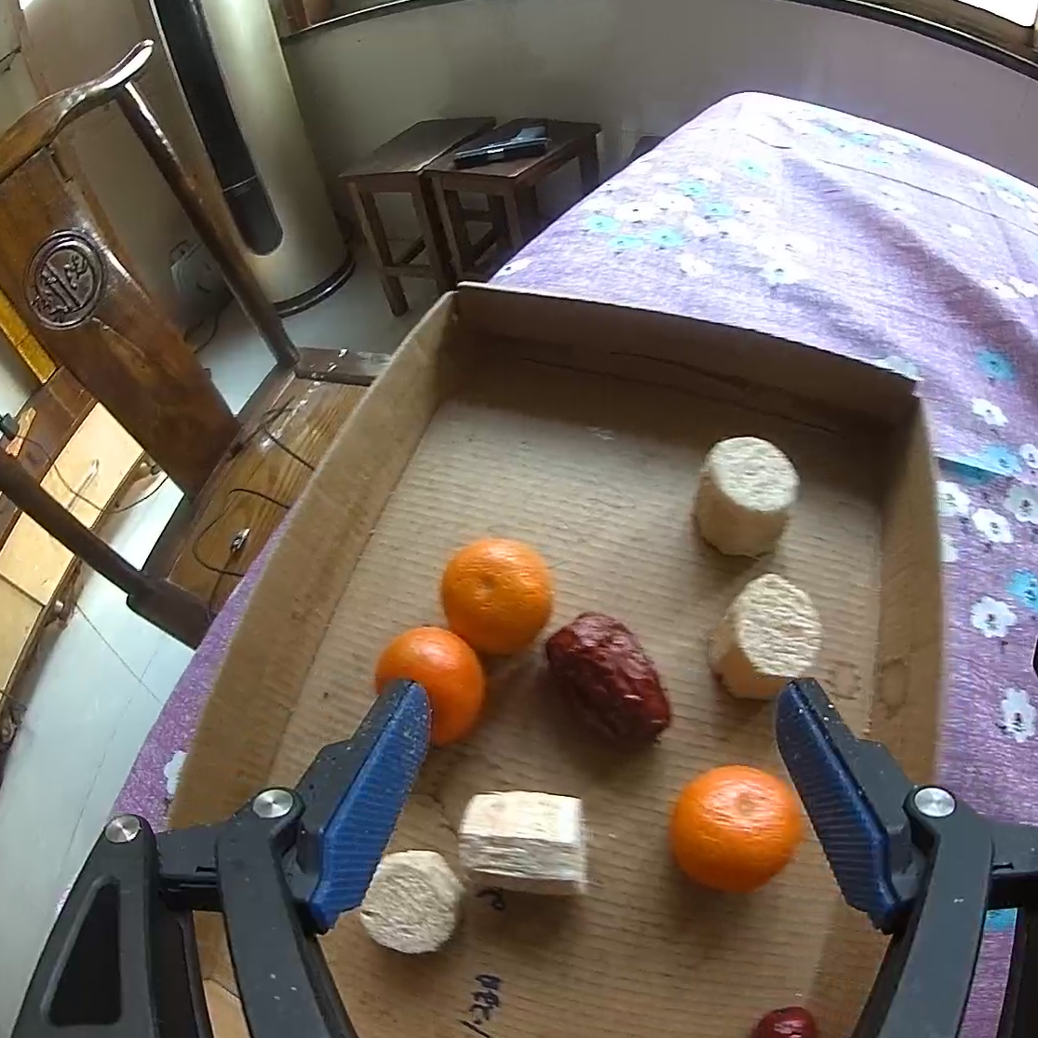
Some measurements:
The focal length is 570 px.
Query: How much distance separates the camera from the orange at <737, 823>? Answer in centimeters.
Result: 13.2 cm
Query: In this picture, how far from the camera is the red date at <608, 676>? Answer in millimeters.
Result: 156 mm
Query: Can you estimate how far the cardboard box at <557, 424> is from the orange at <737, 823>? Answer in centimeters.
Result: 16.6 cm
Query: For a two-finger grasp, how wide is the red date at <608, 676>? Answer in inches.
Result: 1.0 in
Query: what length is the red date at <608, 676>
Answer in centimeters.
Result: 4.2 cm
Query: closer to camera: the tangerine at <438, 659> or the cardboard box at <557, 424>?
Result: the tangerine
